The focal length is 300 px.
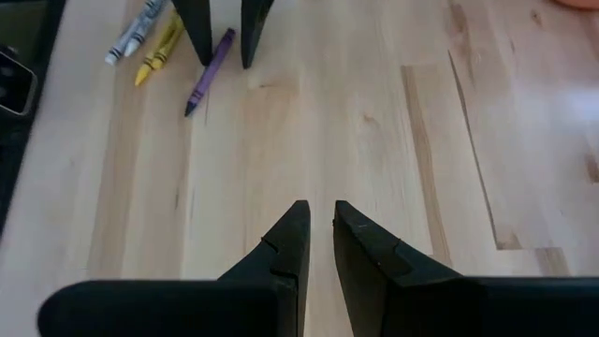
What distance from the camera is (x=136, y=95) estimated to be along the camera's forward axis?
0.261m

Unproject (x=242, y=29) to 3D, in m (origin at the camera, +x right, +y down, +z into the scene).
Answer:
(-0.043, -0.109, 0.239)

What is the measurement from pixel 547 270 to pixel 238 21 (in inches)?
12.37

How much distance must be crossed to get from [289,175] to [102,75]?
0.638 feet

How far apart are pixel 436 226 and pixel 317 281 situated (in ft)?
0.303

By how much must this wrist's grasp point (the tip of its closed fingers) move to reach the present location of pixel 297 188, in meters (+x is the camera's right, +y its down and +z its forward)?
(-0.011, -0.002, 0.119)

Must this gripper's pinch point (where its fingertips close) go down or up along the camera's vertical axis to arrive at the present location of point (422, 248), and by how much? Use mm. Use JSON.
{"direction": "down", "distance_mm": 38}

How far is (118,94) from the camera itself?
0.861ft

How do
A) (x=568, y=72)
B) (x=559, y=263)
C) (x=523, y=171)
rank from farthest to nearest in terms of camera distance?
(x=568, y=72) → (x=523, y=171) → (x=559, y=263)

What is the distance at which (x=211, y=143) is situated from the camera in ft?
0.798

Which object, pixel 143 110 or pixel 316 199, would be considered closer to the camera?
pixel 316 199

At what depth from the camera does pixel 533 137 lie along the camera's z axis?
23.2cm

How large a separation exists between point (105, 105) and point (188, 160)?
0.095 m

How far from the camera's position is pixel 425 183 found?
22.5cm

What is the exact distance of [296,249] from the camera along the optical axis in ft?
0.229

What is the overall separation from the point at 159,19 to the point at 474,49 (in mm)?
289

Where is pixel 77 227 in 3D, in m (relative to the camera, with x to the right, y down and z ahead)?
(-0.166, 0.046, 0.226)

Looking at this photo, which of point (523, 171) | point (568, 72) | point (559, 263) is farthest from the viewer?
point (568, 72)

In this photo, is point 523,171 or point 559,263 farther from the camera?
point 523,171

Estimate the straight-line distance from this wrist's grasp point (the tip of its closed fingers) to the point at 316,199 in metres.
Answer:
0.115

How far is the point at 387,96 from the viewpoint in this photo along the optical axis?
250 millimetres

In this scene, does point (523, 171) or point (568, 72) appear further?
point (568, 72)

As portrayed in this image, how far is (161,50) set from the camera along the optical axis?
10.54 inches

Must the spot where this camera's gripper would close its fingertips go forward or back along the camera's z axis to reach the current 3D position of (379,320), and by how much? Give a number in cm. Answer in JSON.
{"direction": "back", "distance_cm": 4.3}

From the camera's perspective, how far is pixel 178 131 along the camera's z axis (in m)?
0.248

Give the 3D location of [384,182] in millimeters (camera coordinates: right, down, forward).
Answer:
(65, 11, 227)

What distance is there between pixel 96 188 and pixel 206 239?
0.324 feet
